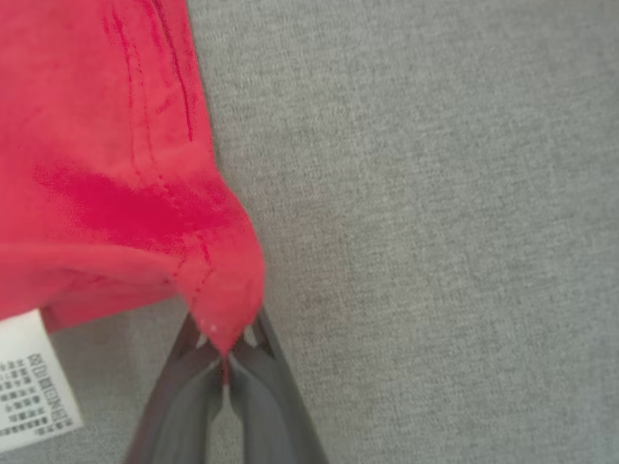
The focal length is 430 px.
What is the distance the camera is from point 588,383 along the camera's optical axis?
13.1cm

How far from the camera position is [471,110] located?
0.484ft

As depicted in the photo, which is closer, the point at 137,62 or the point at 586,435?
the point at 586,435

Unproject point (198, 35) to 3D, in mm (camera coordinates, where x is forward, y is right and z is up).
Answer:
(151, -39, 69)

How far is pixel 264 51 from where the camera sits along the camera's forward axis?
5.90 inches

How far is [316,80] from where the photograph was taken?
0.486 ft

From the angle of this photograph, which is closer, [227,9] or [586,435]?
[586,435]

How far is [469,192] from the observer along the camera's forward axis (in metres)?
0.142

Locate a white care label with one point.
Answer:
(14, 383)

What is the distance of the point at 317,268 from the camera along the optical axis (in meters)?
0.135

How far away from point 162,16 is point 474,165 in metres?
0.117

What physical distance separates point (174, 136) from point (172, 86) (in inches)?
0.75

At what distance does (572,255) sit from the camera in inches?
5.47

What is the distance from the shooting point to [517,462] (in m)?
0.126

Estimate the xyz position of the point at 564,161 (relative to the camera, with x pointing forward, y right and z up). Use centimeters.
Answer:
(14.5, 7.8, 2.1)

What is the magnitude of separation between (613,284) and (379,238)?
0.070 m

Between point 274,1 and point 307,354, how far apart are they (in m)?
0.121
